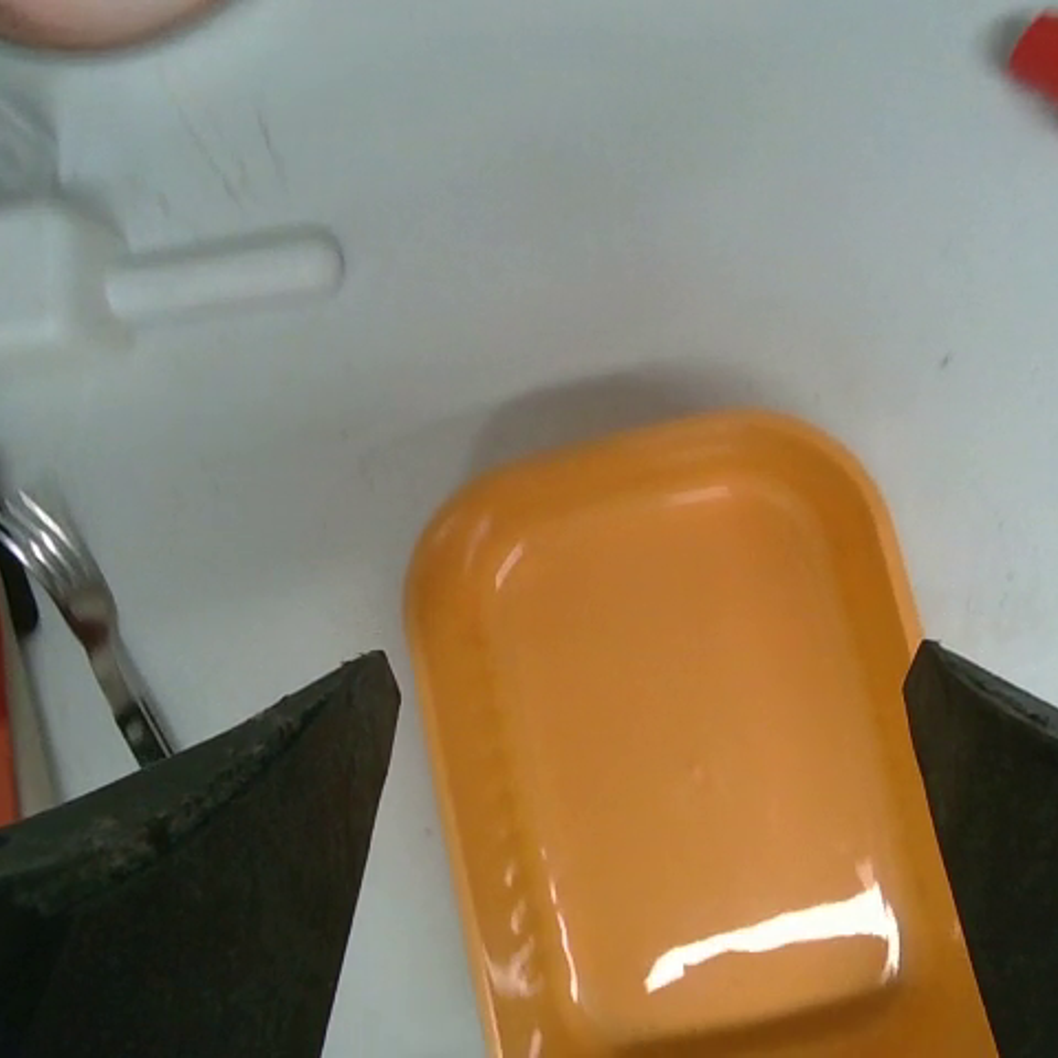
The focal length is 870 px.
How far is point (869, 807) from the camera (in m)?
0.324
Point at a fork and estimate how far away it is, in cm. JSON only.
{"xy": [49, 549], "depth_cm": 37.9}
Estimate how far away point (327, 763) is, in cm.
11.1
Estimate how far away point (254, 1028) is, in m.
0.091
